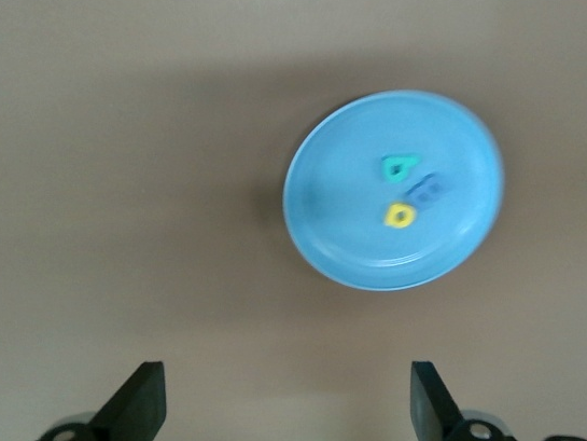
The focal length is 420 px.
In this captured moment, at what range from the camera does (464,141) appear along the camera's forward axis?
0.362m

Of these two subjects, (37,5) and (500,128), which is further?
(500,128)

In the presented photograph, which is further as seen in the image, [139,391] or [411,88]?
[411,88]

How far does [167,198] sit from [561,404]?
54.6cm

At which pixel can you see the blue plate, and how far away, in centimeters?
(334, 219), 39.9 centimeters

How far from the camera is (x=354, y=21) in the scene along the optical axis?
0.333 m

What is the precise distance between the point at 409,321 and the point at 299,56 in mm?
303

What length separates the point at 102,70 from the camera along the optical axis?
35.0cm

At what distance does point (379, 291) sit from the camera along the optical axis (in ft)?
1.454

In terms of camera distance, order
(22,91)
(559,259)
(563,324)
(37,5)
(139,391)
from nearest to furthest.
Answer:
(139,391)
(37,5)
(22,91)
(559,259)
(563,324)

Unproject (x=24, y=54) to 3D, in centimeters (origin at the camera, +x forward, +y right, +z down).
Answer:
(34.6, -21.8, -13.5)

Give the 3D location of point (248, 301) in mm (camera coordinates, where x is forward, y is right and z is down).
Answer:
(449, -48, 86)

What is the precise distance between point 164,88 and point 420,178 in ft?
0.790

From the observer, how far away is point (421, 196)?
39.1 centimetres

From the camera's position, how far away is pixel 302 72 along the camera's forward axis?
35.0 centimetres

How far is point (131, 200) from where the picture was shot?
0.400m

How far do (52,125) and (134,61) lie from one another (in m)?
0.094

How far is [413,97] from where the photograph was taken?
336 millimetres
